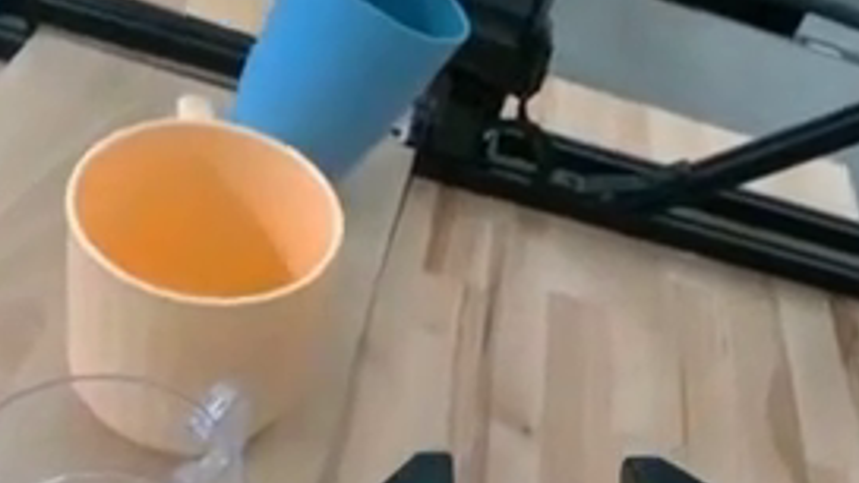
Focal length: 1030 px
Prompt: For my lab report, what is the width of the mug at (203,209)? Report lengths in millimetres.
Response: 83 mm

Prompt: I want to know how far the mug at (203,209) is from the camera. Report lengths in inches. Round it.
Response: 14 in

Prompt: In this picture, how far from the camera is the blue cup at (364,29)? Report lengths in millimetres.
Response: 396 mm

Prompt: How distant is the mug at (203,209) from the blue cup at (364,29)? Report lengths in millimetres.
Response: 99 mm

